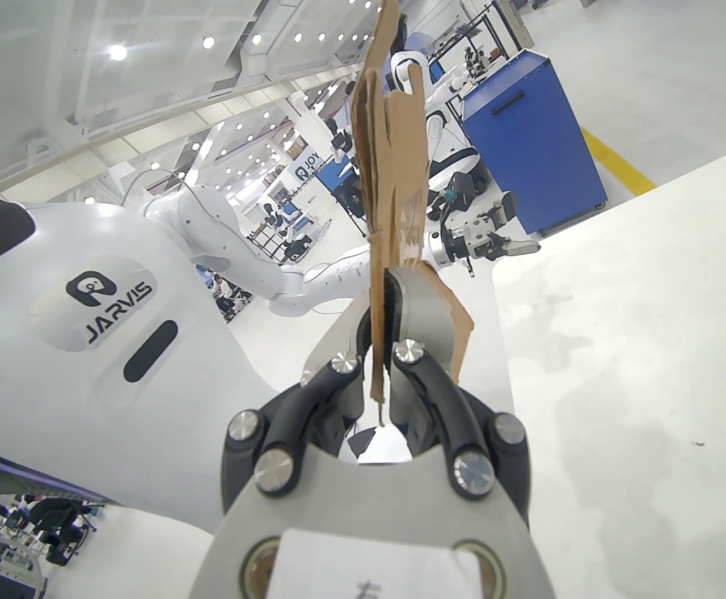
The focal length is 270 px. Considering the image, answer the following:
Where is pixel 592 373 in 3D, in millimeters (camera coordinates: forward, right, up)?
(409, 333, -129)

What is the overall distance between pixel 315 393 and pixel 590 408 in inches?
18.42

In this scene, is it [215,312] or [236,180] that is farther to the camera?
[236,180]

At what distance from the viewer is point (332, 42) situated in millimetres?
5606

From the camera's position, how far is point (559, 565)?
0.293 m

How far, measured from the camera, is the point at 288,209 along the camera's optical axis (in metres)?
5.402

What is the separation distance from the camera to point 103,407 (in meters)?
0.211

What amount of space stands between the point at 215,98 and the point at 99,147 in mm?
2247

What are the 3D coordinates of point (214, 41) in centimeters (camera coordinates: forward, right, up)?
(397.5, -251.8, 391.3)

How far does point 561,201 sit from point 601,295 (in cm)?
125.5

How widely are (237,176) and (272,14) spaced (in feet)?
9.348

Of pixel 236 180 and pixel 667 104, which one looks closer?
pixel 667 104

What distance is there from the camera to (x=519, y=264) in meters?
0.657

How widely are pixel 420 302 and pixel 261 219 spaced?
5908mm

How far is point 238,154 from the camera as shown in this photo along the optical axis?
5489 mm

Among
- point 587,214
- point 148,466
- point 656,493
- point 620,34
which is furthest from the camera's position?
point 620,34

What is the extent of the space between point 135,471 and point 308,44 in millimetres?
7422

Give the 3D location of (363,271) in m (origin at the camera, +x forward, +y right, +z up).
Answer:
(0.539, -0.015, 0.034)

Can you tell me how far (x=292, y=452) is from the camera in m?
0.061

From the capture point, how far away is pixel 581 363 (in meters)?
0.427

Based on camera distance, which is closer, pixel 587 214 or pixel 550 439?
pixel 550 439

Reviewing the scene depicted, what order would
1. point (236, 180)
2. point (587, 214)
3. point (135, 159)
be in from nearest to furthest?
point (587, 214) → point (135, 159) → point (236, 180)

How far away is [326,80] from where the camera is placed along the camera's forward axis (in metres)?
5.891
